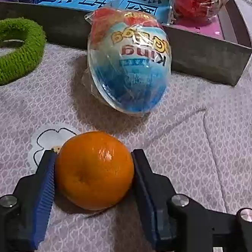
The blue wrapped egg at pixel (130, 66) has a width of 4.7 cm.
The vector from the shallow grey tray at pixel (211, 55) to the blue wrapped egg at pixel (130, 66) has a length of 8.3 cm.
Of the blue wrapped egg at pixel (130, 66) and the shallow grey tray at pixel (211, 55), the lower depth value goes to the blue wrapped egg.
